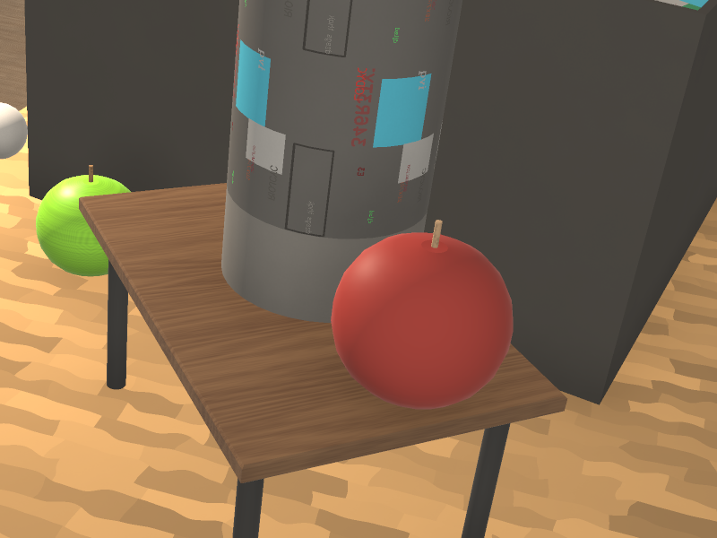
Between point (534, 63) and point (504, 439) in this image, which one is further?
point (534, 63)

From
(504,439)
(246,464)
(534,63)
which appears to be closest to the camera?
(246,464)

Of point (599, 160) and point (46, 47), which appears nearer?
point (599, 160)

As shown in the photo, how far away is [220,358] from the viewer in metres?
0.438

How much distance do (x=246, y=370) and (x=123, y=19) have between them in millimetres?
312

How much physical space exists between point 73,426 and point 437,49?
0.859 ft

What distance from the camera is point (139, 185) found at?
70.8 centimetres

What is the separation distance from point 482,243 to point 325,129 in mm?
205

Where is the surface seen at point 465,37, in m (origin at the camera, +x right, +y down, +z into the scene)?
(0.054, -0.118, 0.571)

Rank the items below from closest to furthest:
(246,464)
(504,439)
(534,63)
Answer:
(246,464) < (504,439) < (534,63)

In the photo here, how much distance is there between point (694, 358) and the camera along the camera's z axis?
67.5cm

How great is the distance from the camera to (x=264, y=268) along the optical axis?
46.5 cm

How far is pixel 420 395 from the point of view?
0.399 m

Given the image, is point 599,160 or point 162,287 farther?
point 599,160

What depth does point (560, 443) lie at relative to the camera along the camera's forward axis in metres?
0.584

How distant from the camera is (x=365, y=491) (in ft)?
1.744

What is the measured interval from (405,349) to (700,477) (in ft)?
0.836

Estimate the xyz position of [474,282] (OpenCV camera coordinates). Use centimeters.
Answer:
(4.1, 0.5, 39.6)

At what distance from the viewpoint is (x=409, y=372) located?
0.392m

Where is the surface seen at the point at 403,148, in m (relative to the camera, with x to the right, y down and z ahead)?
(0.018, -0.047, 0.442)

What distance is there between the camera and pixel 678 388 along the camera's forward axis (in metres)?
0.643

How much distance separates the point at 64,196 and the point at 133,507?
0.706 feet

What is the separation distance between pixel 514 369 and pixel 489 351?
6.2cm
